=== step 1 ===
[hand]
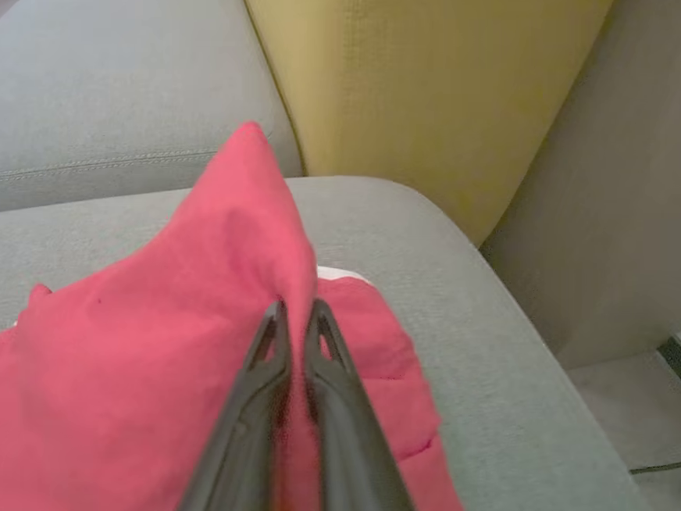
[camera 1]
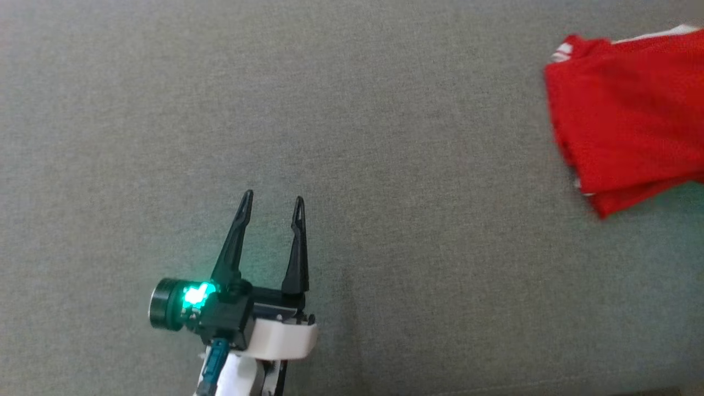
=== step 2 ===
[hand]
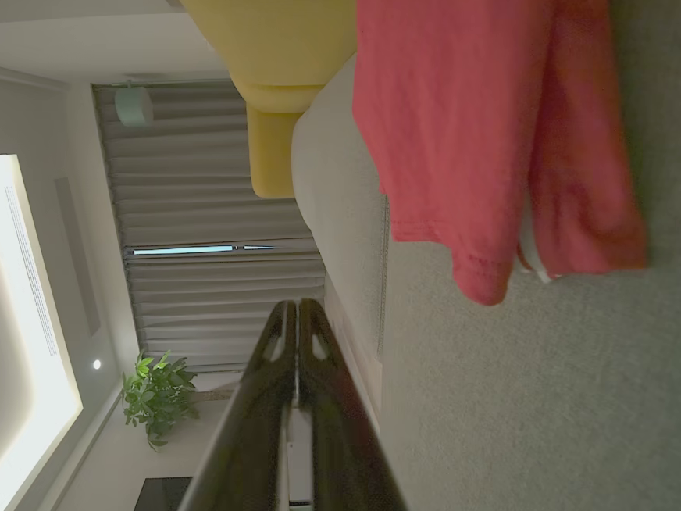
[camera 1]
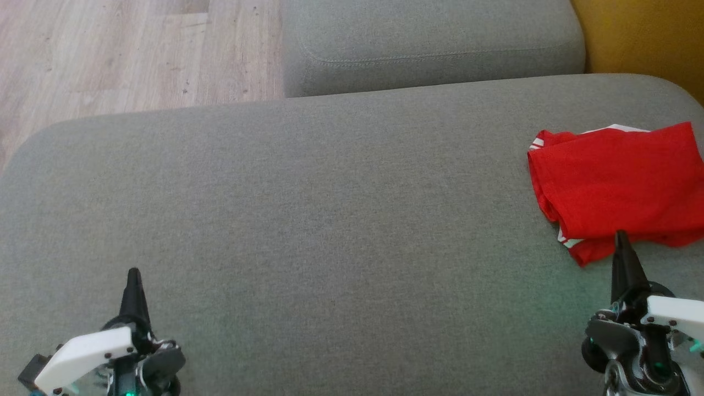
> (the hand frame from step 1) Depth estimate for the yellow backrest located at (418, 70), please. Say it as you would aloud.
forty centimetres
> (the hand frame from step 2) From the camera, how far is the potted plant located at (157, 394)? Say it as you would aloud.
three hundred eight centimetres
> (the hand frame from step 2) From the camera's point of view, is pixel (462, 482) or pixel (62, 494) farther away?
pixel (62, 494)
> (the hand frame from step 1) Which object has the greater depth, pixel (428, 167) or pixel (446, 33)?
pixel (428, 167)
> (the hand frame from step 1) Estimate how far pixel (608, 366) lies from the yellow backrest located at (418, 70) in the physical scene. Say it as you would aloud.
sixty-seven centimetres
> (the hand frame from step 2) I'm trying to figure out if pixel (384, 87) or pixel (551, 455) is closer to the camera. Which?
pixel (551, 455)
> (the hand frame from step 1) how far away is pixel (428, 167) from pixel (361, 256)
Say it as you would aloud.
twenty-three centimetres
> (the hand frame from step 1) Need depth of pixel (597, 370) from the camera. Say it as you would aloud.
seventy-four centimetres
